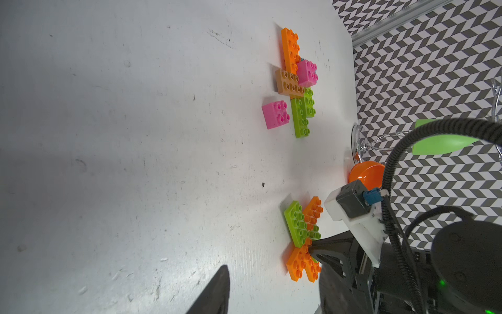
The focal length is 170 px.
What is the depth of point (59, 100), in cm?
11.0
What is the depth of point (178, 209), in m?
0.160
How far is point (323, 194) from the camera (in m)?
0.397
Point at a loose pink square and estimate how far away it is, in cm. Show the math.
Pixel: (276, 114)
Endpoints: (264, 117), (287, 111)
Apparent size = √((287 − 264)² + (117 − 111)²) = 24 px
Real size ≈ 3.7 cm
Depth = focal length × real size / apparent size = 170 × 3.7 / 24 = 26.2 cm
